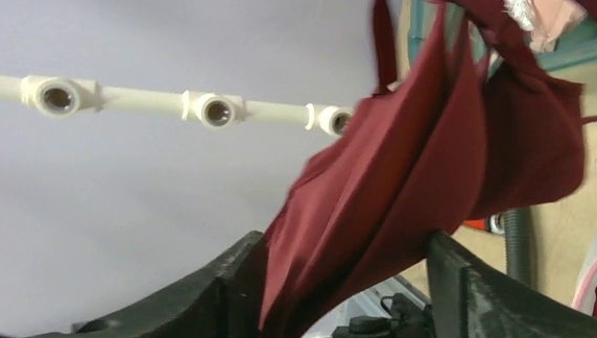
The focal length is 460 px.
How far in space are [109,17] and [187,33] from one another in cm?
10.1

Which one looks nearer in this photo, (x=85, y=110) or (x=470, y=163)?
(x=470, y=163)

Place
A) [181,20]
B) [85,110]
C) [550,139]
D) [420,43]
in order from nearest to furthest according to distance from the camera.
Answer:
[550,139]
[85,110]
[420,43]
[181,20]

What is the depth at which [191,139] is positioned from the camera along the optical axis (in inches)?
28.30

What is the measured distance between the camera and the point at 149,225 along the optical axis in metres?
0.727

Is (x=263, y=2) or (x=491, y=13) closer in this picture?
(x=491, y=13)

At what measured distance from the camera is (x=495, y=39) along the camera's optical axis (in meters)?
0.122

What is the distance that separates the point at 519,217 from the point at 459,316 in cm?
37.8

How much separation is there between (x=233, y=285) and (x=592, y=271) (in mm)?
223

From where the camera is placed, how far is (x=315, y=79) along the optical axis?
2.476 ft

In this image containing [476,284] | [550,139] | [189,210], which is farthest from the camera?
[189,210]

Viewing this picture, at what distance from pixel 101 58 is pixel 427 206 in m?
0.635

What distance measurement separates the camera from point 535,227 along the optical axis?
430 millimetres

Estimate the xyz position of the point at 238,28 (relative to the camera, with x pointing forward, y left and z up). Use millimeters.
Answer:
(706, 87, 209)

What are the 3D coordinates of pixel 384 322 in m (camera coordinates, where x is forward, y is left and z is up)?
(0.535, -0.105, -0.188)

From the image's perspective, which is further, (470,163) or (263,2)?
(263,2)

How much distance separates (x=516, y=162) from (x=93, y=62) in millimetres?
638

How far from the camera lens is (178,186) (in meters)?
0.727

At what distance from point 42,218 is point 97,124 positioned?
155mm

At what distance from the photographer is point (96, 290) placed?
72.3cm

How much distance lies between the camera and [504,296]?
8.4 centimetres

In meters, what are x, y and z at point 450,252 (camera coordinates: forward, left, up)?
(0.115, -0.040, -0.022)

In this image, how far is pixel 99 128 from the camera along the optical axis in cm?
68.1
